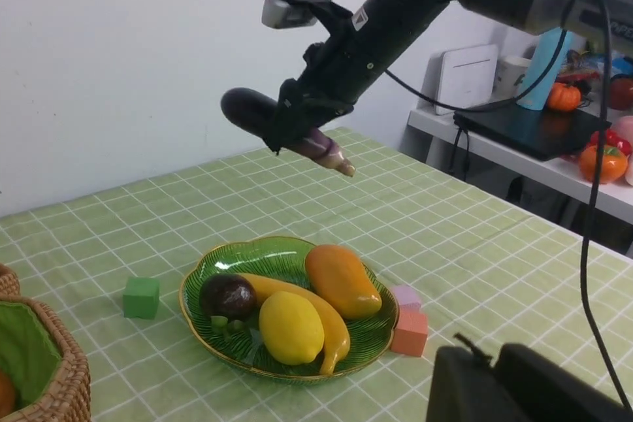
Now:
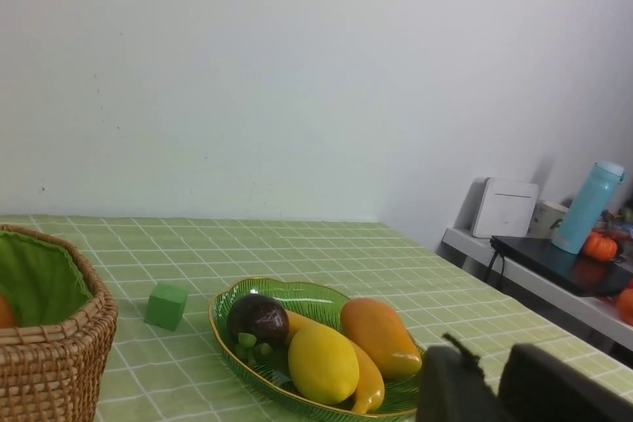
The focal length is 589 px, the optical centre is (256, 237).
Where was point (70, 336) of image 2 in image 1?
[49, 408]
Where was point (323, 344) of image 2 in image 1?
[287, 316]
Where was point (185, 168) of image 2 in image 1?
[133, 132]
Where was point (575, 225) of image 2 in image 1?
[538, 78]
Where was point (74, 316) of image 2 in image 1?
[48, 389]
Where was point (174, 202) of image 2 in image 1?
[132, 166]
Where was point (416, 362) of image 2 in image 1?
[377, 302]
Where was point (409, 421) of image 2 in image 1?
[379, 360]
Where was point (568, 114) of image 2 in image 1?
out of view
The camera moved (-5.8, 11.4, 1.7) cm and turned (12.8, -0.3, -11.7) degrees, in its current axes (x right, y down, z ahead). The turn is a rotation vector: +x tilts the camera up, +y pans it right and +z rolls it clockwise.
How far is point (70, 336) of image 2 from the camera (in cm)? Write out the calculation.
Same point in image 1: (49, 408)
Lens distortion: small
Corrected for the turn = (49, 408) rotated by (-12.8, 0.3, 11.7) degrees = (-13, 510)
Shift in y = 510 − 336 = 174 px
Pixels from centre = 510 − 237 = 273 px
Depth = (focal length × move down − pixels from centre × move ahead) ÷ shift = (589 × 11.4 − 273 × 1.7) ÷ 174 = (6714.6 − 464.1) ÷ 174 = 6250.5 ÷ 174 = 35.9 cm
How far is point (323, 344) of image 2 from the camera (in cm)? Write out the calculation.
Same point in image 1: (287, 316)
Lens distortion: small
Corrected for the turn = (287, 316) rotated by (-12.8, 0.3, 11.7) degrees = (260, 461)
Shift in y = 461 − 344 = 117 px
Pixels from centre = 461 − 237 = 224 px
Depth = (focal length × move down − pixels from centre × move ahead) ÷ shift = (589 × 11.4 − 224 × 1.7) ÷ 117 = (6714.6 − 380.8) ÷ 117 = 6333.8 ÷ 117 = 54.1 cm
